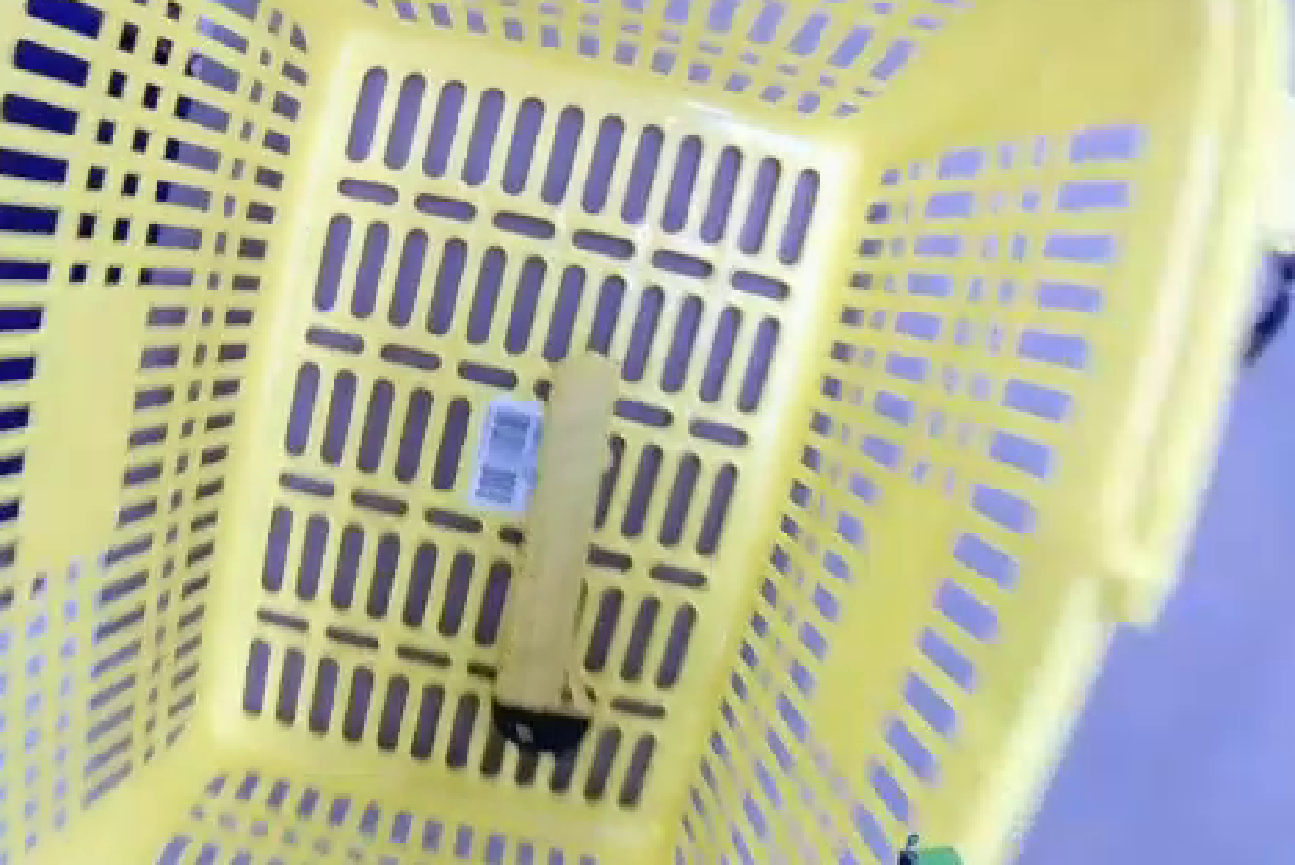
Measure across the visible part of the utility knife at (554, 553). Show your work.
Actual size ≈ 14.0 cm
Opposite edges: (541, 749), (569, 355)
Apparent size = √((569 - 541)² + (749 - 355)²) = 395 px
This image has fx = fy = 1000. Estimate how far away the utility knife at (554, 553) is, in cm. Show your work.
Distance from the camera = focal length · actual size / apparent size = 1000 · 14.0 / 395 = 35.4 cm
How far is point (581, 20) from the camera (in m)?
0.267
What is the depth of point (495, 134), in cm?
31.7
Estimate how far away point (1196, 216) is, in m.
0.146
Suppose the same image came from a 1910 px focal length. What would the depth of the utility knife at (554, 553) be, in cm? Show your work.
Distance from the camera = focal length · actual size / apparent size = 1910 · 14.0 / 395 = 67.7 cm
